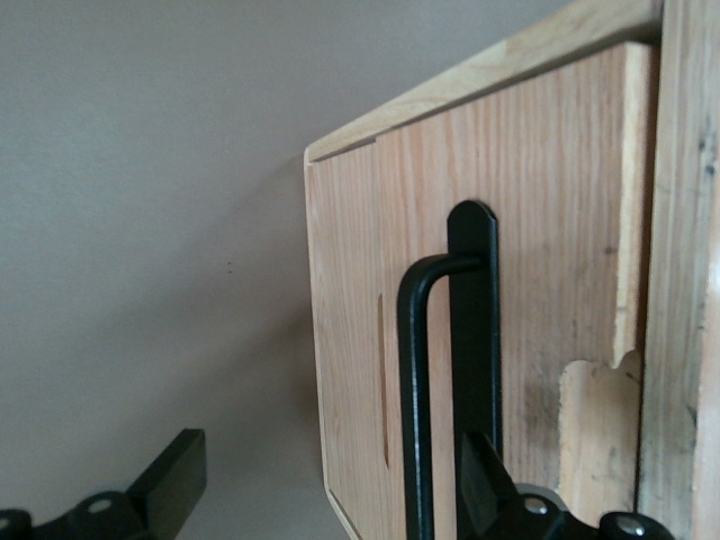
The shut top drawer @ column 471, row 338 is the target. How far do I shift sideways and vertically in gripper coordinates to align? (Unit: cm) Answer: Right 5.5 cm, up 2.6 cm.
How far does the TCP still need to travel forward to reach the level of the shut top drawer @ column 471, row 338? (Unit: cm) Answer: 1.4 cm.
